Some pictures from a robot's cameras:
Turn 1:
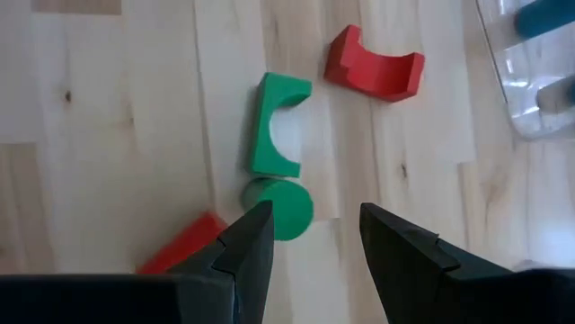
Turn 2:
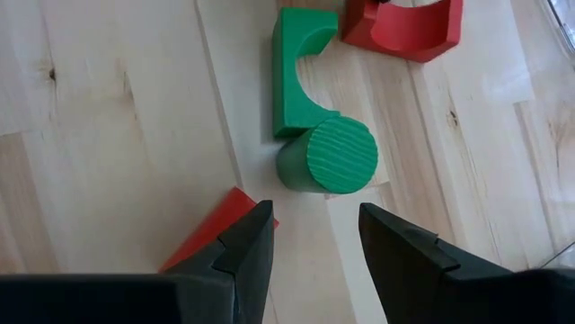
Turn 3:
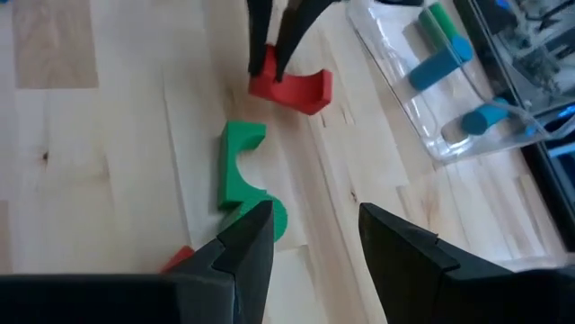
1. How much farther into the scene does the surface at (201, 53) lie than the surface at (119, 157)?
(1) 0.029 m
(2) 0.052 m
(2) 0.052 m
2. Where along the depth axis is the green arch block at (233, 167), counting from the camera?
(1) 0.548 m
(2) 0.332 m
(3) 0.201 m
(3) 0.201 m
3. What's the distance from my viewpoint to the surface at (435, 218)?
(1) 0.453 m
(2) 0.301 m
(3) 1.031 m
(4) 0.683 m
(2) 0.301 m
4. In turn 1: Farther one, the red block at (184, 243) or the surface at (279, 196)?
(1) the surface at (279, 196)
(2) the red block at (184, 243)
(2) the red block at (184, 243)
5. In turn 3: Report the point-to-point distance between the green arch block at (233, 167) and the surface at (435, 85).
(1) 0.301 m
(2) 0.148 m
(1) 0.301 m
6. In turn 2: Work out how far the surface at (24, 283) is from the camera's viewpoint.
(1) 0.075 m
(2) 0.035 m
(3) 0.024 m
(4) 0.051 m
(2) 0.035 m
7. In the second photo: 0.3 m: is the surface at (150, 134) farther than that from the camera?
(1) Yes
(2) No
(2) No
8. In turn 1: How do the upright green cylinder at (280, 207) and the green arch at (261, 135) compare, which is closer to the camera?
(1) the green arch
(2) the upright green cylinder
(2) the upright green cylinder
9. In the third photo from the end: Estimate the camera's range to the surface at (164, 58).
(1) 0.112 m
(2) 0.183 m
(2) 0.183 m
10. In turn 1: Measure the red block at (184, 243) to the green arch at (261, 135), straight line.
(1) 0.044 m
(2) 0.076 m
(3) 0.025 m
(2) 0.076 m
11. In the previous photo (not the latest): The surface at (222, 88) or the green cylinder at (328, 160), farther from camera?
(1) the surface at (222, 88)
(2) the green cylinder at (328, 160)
(1) the surface at (222, 88)
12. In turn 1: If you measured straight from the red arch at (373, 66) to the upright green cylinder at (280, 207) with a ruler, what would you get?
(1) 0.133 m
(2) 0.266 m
(1) 0.133 m
